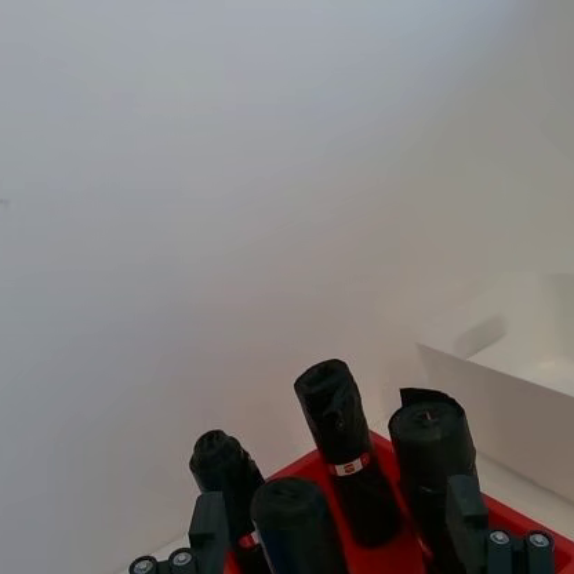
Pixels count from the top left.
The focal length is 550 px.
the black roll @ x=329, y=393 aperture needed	39 mm
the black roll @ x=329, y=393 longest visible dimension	159 mm
